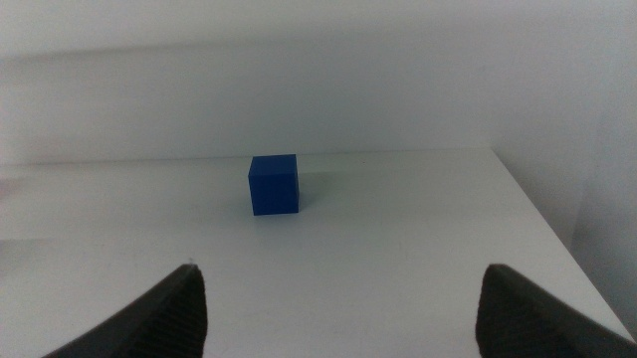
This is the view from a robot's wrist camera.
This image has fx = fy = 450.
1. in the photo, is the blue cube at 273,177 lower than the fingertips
no
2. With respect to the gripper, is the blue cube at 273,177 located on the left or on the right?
left
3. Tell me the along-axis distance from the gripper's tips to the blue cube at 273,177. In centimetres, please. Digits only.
35.3
